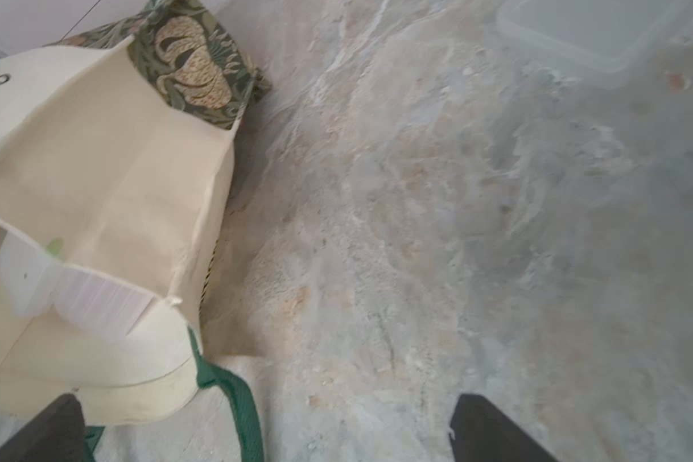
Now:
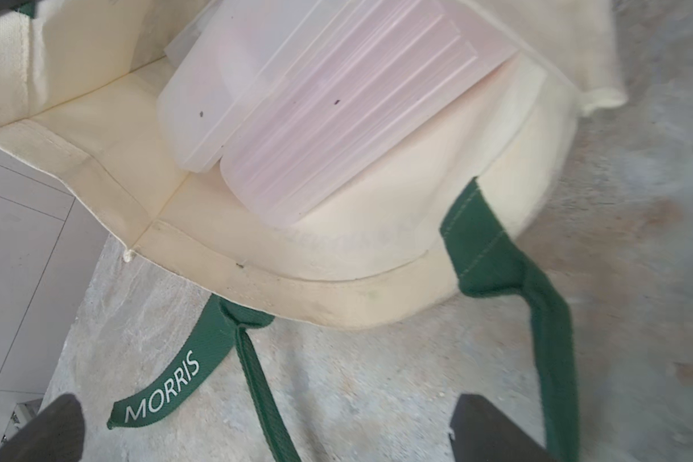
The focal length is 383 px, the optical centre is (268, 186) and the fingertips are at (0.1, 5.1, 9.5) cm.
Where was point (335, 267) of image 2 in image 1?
[153, 367]
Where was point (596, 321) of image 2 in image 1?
[278, 376]
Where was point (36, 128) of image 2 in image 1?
out of view
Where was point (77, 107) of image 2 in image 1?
out of view
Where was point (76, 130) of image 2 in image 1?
out of view
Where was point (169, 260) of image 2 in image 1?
[8, 405]
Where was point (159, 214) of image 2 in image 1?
[0, 366]
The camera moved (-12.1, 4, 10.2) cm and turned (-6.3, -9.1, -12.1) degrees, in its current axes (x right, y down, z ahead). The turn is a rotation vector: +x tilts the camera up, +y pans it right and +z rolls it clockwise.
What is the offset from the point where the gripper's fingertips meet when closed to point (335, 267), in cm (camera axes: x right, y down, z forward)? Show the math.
In image 1: (153, 367)
Lens distortion: small
With the camera's turn undone = (153, 367) rotated by (6.3, 9.1, 12.1) degrees = (192, 293)
Parallax in x = 192 − 335 = -143 px
Pixels from centre = 192 − 268 = -76 px
Depth = (focal length × move right − pixels from centre × move ahead) / parallax = (383 × (-12.1) − (-76) × 10.2) / (-143) = (-4634.3 − (-775.2)) / (-143) = -3859.1 / (-143) = 27.0 cm
Right of the camera ≈ 4.7 cm
Down from the camera ≈ 5.3 cm
From the fingertips = (right, down, depth) − fingertips = (4.7, 5.3, 27.0) − (0.1, 5.1, 9.5) = (4.6, 0.2, 17.5) cm
Would the fingertips close on that exact spot? no
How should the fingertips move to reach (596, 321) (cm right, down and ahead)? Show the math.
In image 1: (278, 376)
Lens distortion: small
With the camera's turn undone = (278, 376) rotated by (6.3, 9.1, 12.1) degrees = (303, 332)
Parallax in x = 303 − 596 = -293 px
Pixels from centre = 303 − 268 = 35 px
Depth = (focal length × move right − pixels from centre × move ahead) / parallax = (383 × (-12.1) − 35 × 10.2) / (-293) = (-4634.3 − 357) / (-293) = -4991.3 / (-293) = 17.0 cm
Right of the camera ≈ 14.6 cm
Down from the camera ≈ 5.5 cm
From the fingertips = (right, down, depth) − fingertips = (14.6, 5.5, 17.0) − (0.1, 5.1, 9.5) = (14.5, 0.4, 7.5) cm
Would the fingertips close on that exact spot? no
